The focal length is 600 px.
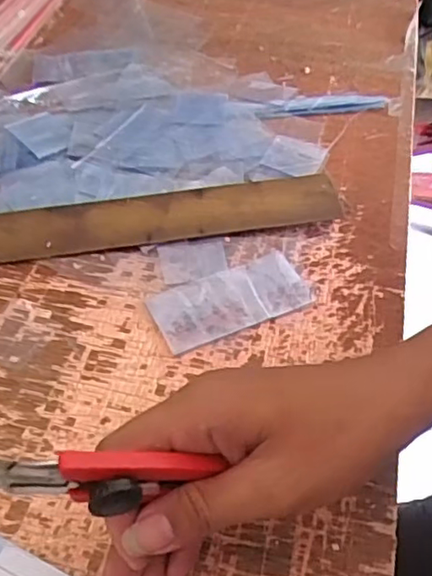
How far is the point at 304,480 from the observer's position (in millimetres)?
239

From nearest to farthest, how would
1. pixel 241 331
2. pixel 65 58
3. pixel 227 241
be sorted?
pixel 241 331 < pixel 227 241 < pixel 65 58

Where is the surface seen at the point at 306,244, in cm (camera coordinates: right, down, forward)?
(6.8, -3.3, 44.6)

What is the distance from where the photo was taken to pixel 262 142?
52.6cm

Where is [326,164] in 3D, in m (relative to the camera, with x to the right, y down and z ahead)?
(0.095, -0.106, 0.512)

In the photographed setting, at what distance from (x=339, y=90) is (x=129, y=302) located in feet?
1.104

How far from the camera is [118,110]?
54.7cm

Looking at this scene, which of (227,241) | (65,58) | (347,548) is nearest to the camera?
(347,548)

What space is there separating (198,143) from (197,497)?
0.344 metres

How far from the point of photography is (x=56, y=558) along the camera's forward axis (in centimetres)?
29.4

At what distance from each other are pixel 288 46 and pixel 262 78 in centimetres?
8.7

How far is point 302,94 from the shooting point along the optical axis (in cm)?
58.1

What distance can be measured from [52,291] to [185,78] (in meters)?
0.283

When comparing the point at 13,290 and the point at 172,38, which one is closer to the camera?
the point at 13,290

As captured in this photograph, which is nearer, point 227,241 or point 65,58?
point 227,241

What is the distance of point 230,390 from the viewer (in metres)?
0.255

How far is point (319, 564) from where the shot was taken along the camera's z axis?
292mm

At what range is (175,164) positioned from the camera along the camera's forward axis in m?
0.503

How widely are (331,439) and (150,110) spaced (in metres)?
0.389

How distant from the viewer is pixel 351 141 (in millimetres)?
539

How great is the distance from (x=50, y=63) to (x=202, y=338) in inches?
15.86

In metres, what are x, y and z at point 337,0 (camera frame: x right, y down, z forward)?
(0.149, -0.354, 0.739)

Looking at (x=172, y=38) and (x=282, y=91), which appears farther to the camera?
(x=172, y=38)
